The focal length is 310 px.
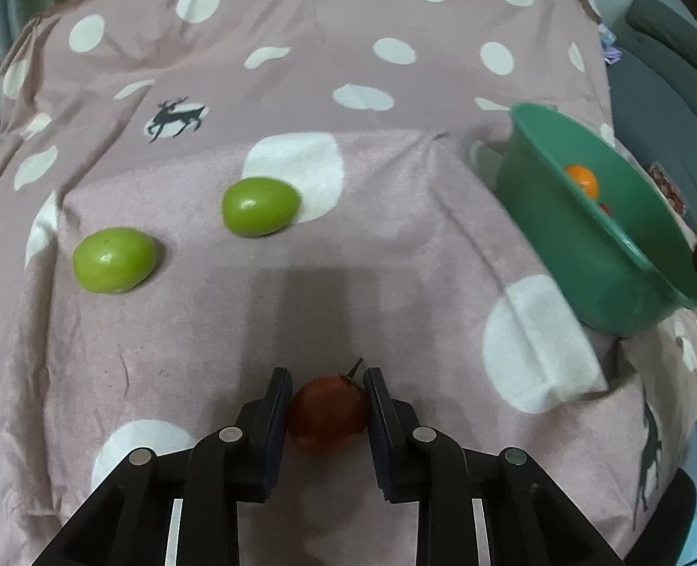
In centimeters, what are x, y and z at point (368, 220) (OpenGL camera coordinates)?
(1.2, 3.9, -18.6)

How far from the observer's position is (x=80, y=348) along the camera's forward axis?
11.4cm

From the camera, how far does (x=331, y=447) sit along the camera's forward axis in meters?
0.094

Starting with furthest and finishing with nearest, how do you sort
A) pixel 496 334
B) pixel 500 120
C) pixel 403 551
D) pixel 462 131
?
pixel 500 120 → pixel 462 131 → pixel 496 334 → pixel 403 551

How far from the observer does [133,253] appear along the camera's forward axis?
12.6cm

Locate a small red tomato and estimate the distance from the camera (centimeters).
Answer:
(328, 418), 9.3 centimeters

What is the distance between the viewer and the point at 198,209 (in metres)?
0.167

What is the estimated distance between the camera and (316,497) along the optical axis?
101 mm

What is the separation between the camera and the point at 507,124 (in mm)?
306

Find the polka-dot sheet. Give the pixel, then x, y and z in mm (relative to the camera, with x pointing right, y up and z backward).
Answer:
[380,266], at (18, 9, -168)

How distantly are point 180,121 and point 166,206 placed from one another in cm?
14.5

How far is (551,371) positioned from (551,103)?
549 mm

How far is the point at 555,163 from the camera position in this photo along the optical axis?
0.124 m

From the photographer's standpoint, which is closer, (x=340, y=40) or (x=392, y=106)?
(x=392, y=106)

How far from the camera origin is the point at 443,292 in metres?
0.161

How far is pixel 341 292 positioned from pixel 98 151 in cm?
25.1

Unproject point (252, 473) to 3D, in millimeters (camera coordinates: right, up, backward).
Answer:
(-24, -48, -64)

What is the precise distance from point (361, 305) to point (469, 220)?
8.4 centimetres

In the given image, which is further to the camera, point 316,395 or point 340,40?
point 340,40
